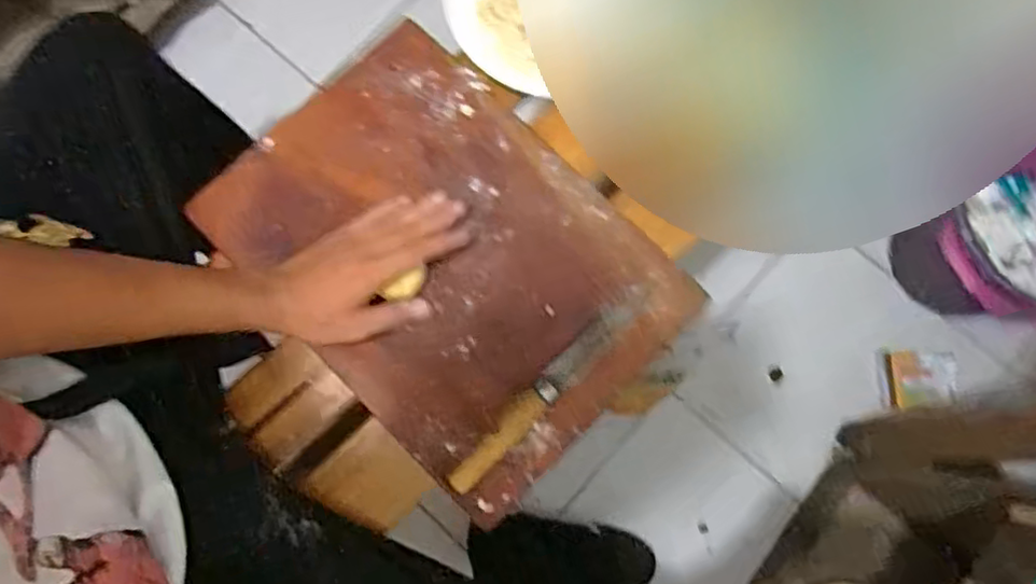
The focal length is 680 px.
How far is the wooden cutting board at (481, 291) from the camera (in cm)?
62.1
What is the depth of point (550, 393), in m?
0.567
